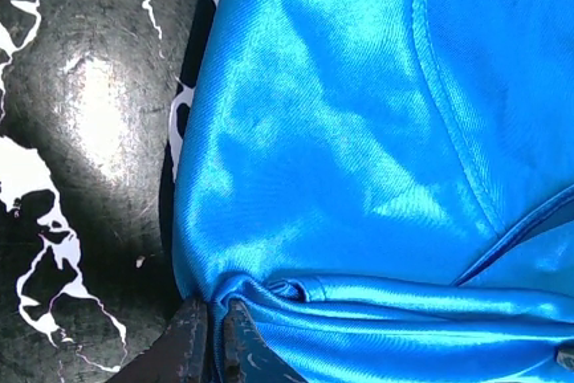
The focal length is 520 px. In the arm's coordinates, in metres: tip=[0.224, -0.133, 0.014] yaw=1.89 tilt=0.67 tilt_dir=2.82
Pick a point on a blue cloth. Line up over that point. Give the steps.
Blue cloth: at (414, 174)
Where the gripper would land: (219, 311)
Error right in the image ≈ 0.068 m
Error up in the image ≈ 0.036 m
Image right, in the arm's axes = (cos(yaw), sin(yaw)) = (cos(1.89), sin(1.89)) = (-0.314, 0.949)
Image up, in the arm's axes = (-sin(yaw), cos(yaw)) = (-0.949, -0.314)
Move = error right · image right + error up · image up = 0.068 · (-0.314, 0.949) + 0.036 · (-0.949, -0.314) = (-0.056, 0.053) m
Goal = tip + move = (0.224, -0.133) + (-0.056, 0.053) = (0.168, -0.080) m
Length of the move = √((-0.056)² + 0.053²) = 0.077 m
Already lined up (within 0.02 m)? 0.077 ≥ 0.02, so no
